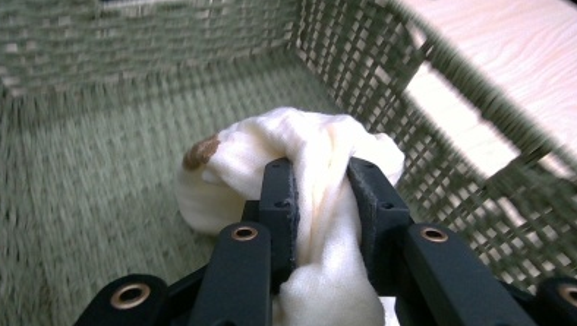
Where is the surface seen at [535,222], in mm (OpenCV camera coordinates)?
(136, 33, 172)

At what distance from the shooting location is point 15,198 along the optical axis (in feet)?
0.648

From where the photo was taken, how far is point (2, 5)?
20.3 cm

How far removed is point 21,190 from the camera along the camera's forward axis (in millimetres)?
211

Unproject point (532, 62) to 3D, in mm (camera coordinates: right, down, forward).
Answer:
(324, -134, 415)

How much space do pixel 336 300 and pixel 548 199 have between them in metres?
0.154

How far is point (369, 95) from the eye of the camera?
259 mm

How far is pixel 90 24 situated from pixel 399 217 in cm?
26.3

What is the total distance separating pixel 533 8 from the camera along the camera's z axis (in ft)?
1.669

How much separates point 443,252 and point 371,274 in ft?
0.070

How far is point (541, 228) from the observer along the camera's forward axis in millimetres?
170

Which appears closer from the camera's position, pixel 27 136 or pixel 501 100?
pixel 501 100

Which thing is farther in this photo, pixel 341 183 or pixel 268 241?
pixel 341 183

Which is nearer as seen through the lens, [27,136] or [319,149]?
[319,149]

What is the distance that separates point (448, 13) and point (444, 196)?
0.354 meters

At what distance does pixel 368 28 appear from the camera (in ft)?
0.764

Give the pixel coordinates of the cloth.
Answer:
(303, 139)

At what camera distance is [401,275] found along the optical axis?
75 mm
